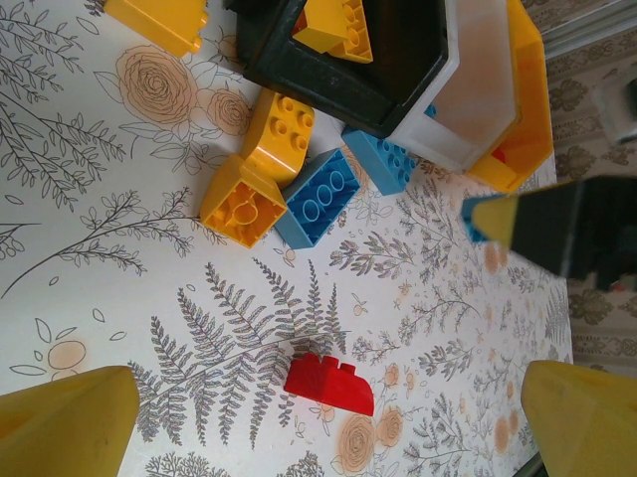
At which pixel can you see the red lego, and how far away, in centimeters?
(328, 382), 21.1 centimeters

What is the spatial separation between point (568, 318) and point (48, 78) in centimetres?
79.9

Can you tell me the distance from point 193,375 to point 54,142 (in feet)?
0.394

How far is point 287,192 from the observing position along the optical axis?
224mm

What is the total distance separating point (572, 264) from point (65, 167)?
0.266 m

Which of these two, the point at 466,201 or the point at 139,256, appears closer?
the point at 139,256

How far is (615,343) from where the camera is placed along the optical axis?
685 millimetres

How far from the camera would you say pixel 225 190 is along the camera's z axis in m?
0.190

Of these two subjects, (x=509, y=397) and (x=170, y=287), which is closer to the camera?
(x=170, y=287)

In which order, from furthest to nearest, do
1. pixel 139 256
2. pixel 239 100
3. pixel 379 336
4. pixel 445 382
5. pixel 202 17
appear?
pixel 445 382 → pixel 379 336 → pixel 239 100 → pixel 202 17 → pixel 139 256

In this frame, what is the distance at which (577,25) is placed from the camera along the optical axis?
74.6cm

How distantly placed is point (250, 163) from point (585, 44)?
0.856 m

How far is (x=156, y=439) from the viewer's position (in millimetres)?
174

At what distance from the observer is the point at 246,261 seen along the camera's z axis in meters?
0.218

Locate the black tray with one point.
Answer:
(403, 65)

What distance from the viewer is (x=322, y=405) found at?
9.74 inches

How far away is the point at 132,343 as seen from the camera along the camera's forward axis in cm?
17.1

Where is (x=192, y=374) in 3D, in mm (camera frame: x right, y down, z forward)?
(-63, 66, 189)

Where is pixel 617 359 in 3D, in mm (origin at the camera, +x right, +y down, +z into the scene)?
(525, 214, 681)
